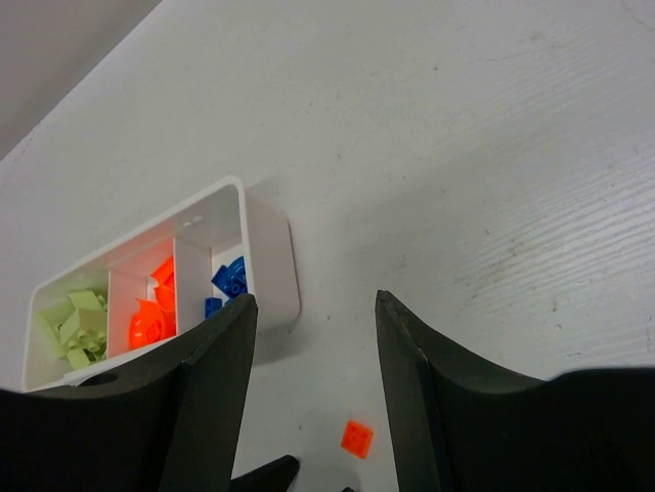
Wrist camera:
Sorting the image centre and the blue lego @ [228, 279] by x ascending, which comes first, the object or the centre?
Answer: the object
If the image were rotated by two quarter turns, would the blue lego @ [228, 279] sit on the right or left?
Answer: right
